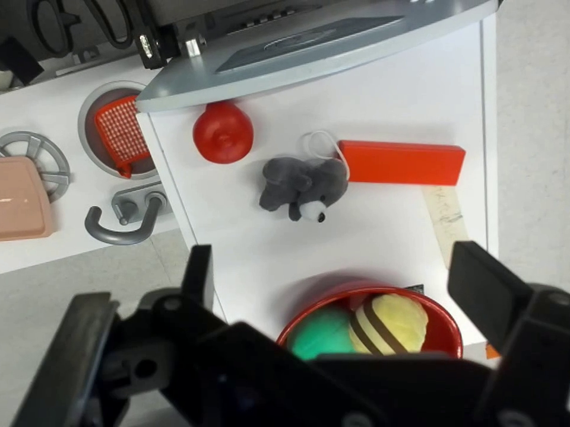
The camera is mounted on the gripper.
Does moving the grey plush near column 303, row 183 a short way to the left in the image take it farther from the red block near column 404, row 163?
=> yes
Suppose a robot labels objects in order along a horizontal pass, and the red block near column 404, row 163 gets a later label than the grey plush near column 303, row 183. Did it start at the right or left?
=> left
